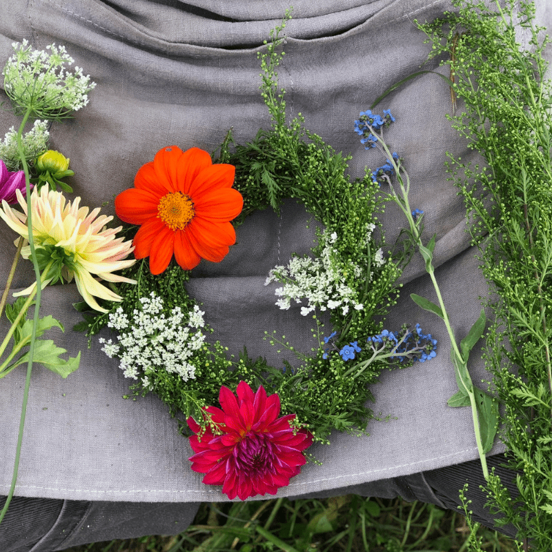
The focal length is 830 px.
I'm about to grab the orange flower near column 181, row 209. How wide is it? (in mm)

78

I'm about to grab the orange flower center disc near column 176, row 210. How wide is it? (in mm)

22

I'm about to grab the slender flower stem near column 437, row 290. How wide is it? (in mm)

4

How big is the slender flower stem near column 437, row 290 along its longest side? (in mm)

221

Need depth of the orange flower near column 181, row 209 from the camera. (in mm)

493

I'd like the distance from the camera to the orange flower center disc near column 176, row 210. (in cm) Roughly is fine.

49

